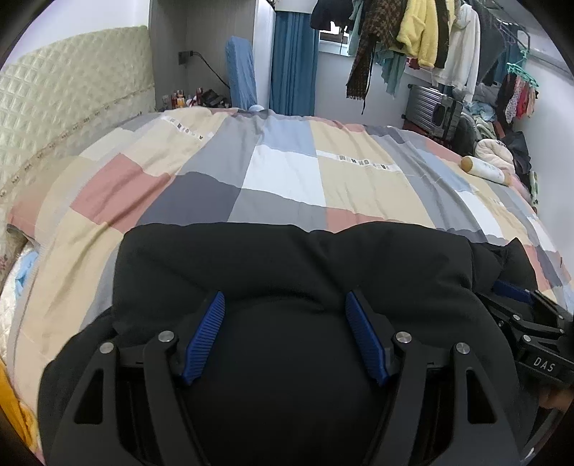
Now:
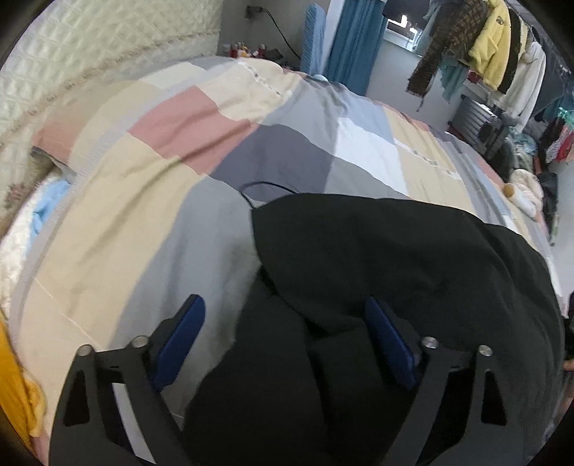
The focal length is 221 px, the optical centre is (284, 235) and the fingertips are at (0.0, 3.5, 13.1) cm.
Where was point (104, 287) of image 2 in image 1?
[63, 330]
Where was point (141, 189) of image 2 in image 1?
[81, 254]
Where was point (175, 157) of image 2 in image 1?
[104, 223]
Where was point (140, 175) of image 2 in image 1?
[81, 242]
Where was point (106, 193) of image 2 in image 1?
[60, 259]
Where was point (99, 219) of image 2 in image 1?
[56, 281]
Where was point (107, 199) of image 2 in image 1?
[61, 265]
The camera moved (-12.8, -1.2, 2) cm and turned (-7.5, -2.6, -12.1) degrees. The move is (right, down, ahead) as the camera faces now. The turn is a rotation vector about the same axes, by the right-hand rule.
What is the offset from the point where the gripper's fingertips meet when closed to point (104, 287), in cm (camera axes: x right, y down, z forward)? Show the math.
In image 1: (63, 330)
Lens distortion: too large to triangulate
Depth ≈ 16.1 cm
Right of the camera ≈ -17.9 cm
Down from the camera ≈ 5.2 cm
From the fingertips = (right, down, depth) - fingertips = (-17.9, 5.2, 16.1) - (0.0, 3.5, 13.1) = (-17.9, 1.7, 3.0) cm
Is that point where the fingertips would close? no
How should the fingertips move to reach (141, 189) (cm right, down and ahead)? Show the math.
In image 1: (81, 254)
Lens distortion: too large to triangulate
Depth ≈ 23.2 cm
Right of the camera ≈ -18.0 cm
Down from the camera ≈ -5.7 cm
From the fingertips = (right, down, depth) - fingertips = (-18.0, -5.7, 23.2) - (0.0, 3.5, 13.1) = (-18.0, -9.2, 10.1) cm
Is that point where the fingertips would close? no
